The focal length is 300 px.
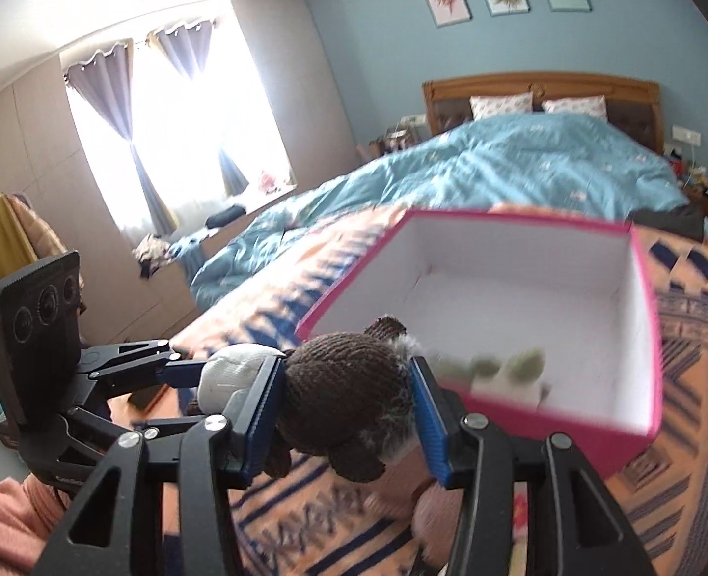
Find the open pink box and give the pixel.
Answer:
(601, 451)

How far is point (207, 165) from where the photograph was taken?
2080 millimetres

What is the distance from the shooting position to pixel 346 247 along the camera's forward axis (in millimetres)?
586

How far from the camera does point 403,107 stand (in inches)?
84.32

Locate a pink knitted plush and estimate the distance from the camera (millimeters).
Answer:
(433, 510), 148 millimeters

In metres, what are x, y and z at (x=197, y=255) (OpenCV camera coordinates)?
(-1.065, -0.225, 1.861)

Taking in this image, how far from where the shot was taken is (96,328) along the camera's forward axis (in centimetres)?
145.7

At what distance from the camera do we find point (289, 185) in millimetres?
2427

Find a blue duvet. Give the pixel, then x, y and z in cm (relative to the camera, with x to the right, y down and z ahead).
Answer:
[527, 172], at (66.0, -43.6, 95.0)

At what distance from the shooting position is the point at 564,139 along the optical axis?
104.9 cm

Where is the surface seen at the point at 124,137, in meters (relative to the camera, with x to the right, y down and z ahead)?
(-1.637, -1.093, 1.502)

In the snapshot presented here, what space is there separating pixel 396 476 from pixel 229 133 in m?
2.57

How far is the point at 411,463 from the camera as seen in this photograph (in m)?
0.19

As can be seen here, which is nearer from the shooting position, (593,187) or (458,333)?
(458,333)

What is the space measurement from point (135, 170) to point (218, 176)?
71.5 centimetres

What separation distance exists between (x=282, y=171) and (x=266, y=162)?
0.18 meters

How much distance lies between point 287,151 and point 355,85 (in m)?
0.89

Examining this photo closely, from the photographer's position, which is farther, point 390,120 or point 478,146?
point 390,120

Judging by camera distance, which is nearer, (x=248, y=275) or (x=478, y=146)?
(x=248, y=275)

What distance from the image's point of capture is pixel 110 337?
153.2cm
